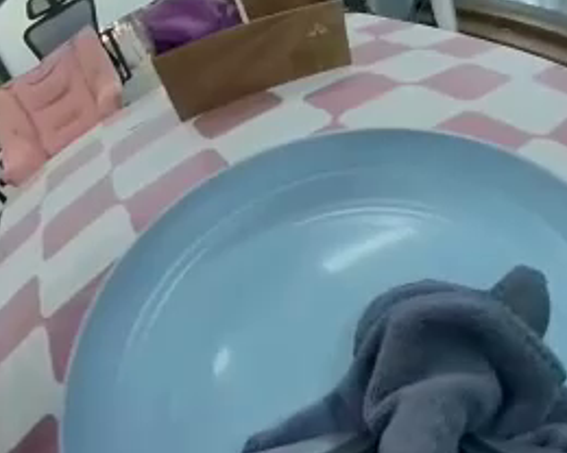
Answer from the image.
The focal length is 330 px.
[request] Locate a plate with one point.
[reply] (234,295)
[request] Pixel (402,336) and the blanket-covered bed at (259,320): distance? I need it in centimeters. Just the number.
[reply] not visible
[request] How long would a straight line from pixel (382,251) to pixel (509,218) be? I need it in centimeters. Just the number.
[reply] 6.7
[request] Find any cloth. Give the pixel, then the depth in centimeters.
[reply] (450,360), 8.9 centimeters
